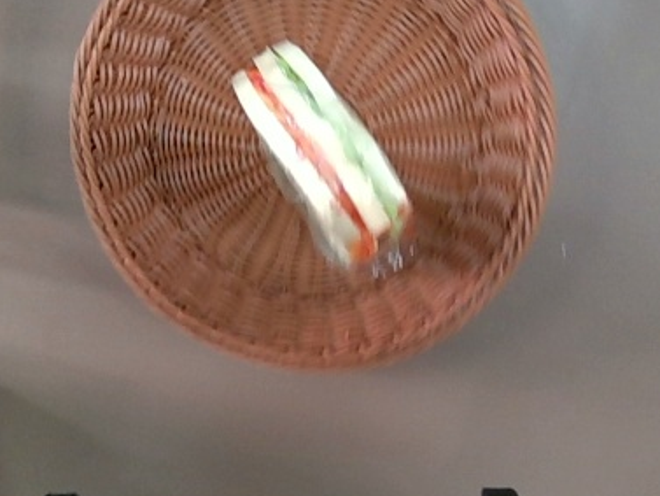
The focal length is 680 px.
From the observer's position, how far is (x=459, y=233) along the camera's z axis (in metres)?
0.452

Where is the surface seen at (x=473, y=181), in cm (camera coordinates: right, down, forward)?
(9.5, -4.4, 45.1)

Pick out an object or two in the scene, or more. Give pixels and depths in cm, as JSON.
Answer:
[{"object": "basket", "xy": [184, 297], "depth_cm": 45.3}]

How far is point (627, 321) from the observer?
485 millimetres

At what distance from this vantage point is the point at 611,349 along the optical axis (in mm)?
490

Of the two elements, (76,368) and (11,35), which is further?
(76,368)

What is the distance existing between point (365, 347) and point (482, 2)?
22.4 centimetres

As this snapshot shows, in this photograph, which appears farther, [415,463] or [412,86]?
[415,463]

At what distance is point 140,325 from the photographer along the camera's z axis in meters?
0.505

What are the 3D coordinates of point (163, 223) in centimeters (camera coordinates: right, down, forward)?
(-11.5, -1.7, 46.8)

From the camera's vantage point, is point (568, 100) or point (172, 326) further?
point (172, 326)

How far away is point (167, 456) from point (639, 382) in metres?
0.363

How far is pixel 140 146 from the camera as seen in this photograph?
45.8cm

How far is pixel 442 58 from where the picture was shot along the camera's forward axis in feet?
1.426

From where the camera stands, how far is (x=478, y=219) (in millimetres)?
444

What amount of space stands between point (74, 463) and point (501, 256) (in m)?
0.371

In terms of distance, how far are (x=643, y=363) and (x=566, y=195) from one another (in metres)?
0.140

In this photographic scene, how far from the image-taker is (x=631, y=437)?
0.507 meters
